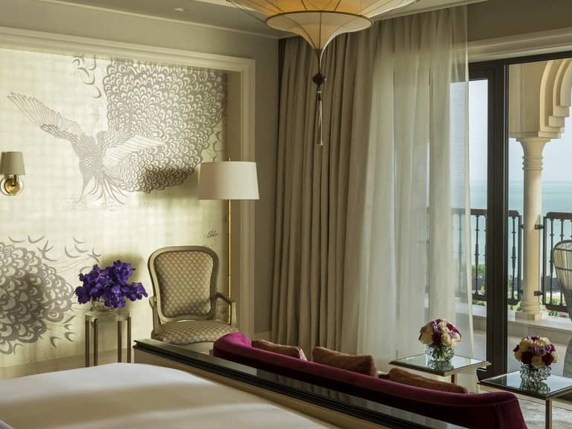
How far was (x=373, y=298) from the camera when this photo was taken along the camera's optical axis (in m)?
5.73

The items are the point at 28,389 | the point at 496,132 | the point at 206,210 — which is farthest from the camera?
the point at 206,210

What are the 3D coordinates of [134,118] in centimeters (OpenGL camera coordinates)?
(-108, 69, -585)

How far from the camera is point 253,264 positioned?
640 cm

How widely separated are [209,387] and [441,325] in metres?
1.54

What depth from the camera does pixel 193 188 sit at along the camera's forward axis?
6.21 m

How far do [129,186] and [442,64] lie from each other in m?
2.37

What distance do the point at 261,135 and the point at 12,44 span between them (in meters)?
2.03

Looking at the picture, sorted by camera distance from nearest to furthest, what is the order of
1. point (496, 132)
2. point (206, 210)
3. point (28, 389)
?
point (28, 389)
point (496, 132)
point (206, 210)

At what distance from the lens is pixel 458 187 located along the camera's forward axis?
530 cm

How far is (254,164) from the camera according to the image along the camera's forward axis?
578 centimetres

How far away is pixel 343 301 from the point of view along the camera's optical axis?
5938 mm

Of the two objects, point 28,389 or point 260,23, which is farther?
point 260,23

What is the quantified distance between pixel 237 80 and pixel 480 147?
204 centimetres

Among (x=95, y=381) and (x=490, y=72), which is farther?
(x=490, y=72)

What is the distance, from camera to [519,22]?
4.97 meters

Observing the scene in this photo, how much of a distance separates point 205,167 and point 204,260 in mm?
709

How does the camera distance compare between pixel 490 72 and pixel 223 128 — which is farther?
pixel 223 128

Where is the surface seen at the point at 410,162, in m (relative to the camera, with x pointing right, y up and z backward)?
(0.88, 0.36, -5.53)

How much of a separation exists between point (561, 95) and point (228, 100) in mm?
2560

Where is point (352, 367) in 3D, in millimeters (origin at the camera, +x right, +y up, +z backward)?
(245, -564, -2912)

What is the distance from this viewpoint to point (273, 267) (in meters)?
6.56

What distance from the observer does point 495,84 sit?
5339mm
